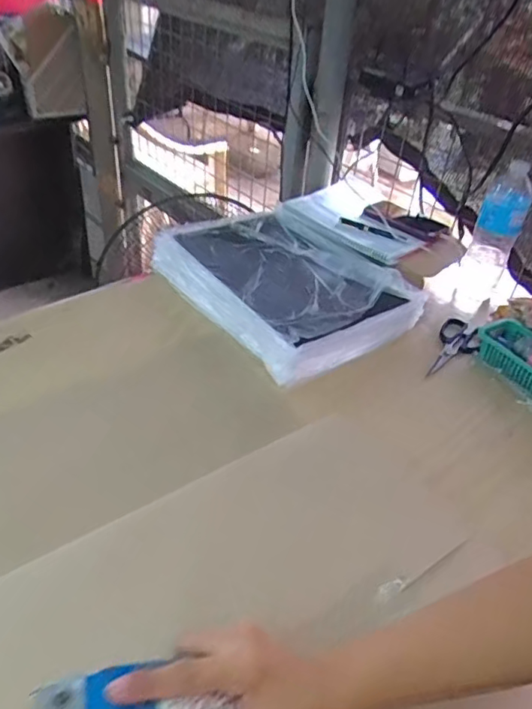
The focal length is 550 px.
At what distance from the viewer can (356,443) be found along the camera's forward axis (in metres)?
0.72

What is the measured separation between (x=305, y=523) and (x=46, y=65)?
7.106 feet

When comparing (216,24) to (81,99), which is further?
(81,99)

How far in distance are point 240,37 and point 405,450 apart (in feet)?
3.64

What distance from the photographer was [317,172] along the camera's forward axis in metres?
1.32

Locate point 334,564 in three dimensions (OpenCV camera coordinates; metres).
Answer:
(0.067, 0.206, 0.538)

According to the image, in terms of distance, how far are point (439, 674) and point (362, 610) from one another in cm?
14.6

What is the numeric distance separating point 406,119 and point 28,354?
879 mm

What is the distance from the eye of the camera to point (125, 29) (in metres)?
1.80

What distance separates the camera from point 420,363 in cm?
92.0

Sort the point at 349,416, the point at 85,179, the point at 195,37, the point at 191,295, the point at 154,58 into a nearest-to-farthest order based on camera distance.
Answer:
the point at 349,416 < the point at 191,295 < the point at 195,37 < the point at 154,58 < the point at 85,179

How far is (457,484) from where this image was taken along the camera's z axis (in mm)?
704

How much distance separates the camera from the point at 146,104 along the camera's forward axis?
1.91 m

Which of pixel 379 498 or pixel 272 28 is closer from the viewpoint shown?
pixel 379 498

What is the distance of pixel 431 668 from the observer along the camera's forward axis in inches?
14.90

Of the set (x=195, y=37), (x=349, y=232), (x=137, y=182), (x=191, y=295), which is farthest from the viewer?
(x=137, y=182)

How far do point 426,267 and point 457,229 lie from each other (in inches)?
6.37

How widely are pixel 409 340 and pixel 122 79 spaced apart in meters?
1.56

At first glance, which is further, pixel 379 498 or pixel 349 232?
pixel 349 232

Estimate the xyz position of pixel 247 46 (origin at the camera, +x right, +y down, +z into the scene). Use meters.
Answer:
(-0.045, -0.747, 1.330)

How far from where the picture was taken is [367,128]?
123.5 cm

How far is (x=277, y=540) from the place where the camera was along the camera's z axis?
55.2cm

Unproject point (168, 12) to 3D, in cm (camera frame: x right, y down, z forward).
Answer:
(-27.6, -97.0, 155.7)
